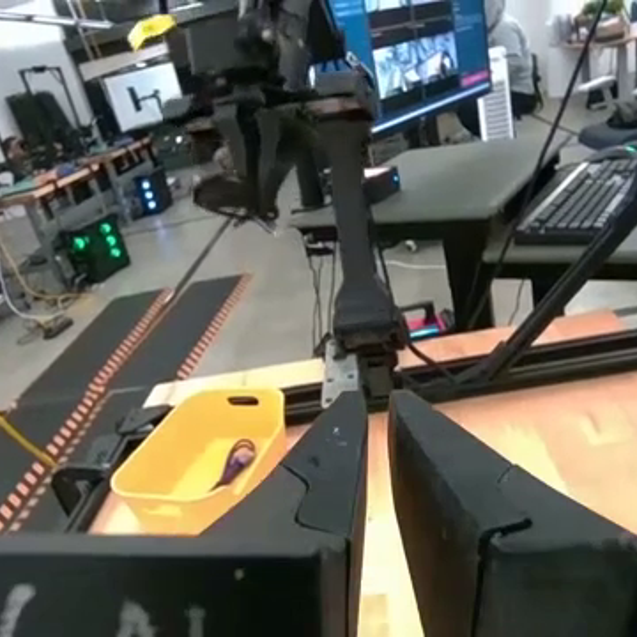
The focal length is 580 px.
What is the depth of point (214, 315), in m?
3.38
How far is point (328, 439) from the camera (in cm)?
8.2
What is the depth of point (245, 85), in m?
0.46
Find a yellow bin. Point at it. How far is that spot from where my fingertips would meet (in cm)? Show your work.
Where the fingertips would meet: pixel (375, 423), depth ~ 11.0 cm
Yellow bin: pixel (167, 478), depth ~ 68.7 cm
Forward = object depth - fingertip depth = 68.7 - 11.0 = 57.7 cm
Right of the fingertips ~ -19.7 cm
Down from the fingertips ~ 16.7 cm
Distance = sqrt(forward**2 + right**2 + down**2) = sqrt(57.7**2 + (-19.7)**2 + 16.7**2) = 63.2 cm
